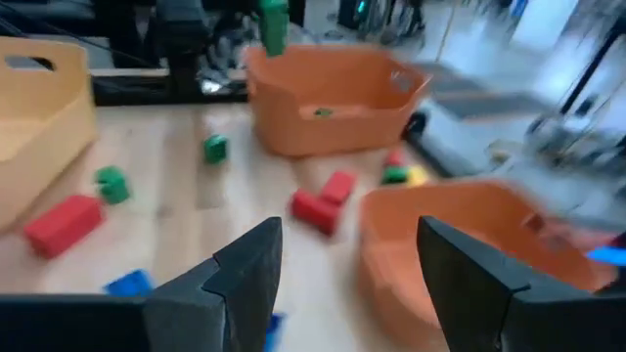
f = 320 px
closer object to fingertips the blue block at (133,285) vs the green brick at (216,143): The blue block.
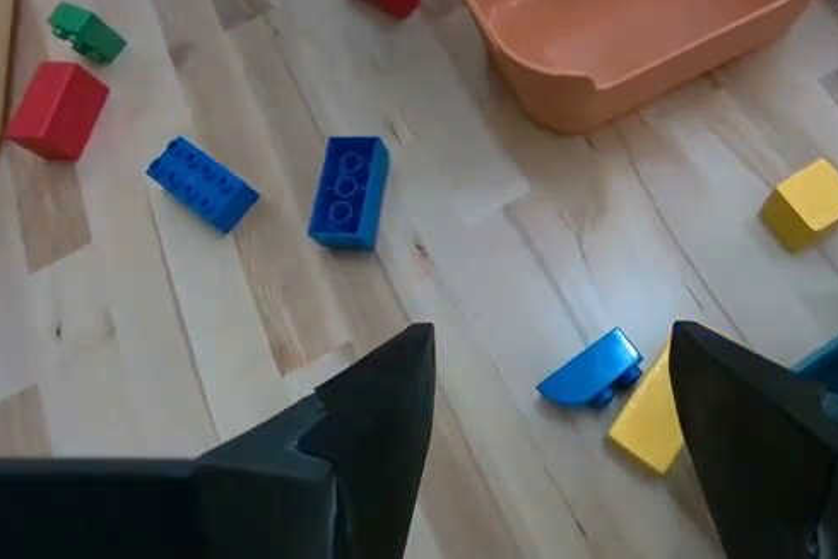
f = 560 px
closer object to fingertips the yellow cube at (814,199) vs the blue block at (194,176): The yellow cube.
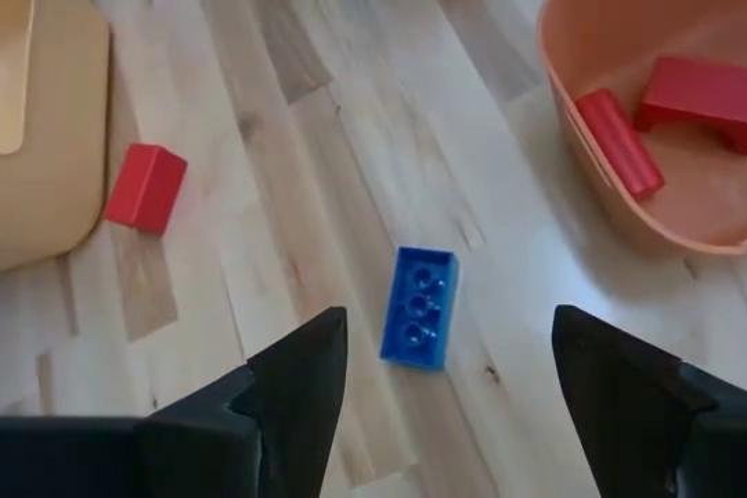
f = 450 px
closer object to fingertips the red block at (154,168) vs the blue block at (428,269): The blue block.
